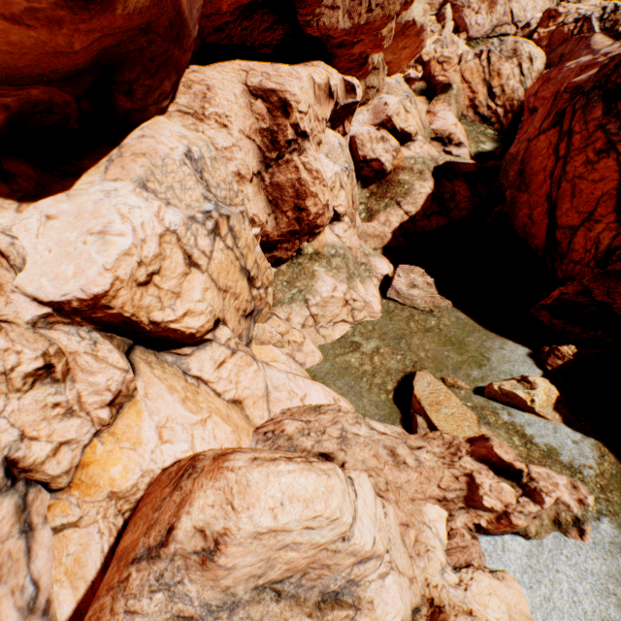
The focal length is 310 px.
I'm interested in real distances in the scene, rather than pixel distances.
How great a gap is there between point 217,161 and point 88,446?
27.6ft

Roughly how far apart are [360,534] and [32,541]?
6.01 meters

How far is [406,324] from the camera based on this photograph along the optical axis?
16094 mm

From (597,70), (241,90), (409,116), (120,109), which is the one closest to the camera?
(120,109)

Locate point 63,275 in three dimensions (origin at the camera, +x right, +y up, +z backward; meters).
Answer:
(-4.91, 0.70, -6.17)

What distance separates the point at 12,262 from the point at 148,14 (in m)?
5.64

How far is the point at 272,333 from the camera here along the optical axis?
13508mm

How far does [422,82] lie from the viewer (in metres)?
36.4

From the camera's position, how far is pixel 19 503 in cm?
582

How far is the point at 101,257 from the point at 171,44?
5.93 meters

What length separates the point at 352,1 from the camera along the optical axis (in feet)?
51.7

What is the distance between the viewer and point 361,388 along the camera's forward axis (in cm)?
1340

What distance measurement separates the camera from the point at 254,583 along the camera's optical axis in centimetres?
496

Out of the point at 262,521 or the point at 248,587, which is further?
the point at 248,587

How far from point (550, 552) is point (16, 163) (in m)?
16.8

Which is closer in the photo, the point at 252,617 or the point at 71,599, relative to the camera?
the point at 252,617

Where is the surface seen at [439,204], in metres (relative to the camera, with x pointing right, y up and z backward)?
(9.83, 8.12, -23.73)

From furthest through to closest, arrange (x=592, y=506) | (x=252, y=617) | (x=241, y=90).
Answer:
1. (x=241, y=90)
2. (x=592, y=506)
3. (x=252, y=617)

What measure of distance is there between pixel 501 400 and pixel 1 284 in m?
15.2

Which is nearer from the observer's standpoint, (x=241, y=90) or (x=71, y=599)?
(x=71, y=599)

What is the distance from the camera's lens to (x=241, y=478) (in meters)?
4.68

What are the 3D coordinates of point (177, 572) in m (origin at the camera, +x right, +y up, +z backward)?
(-2.03, -3.99, -4.71)

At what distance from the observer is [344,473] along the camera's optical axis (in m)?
5.81
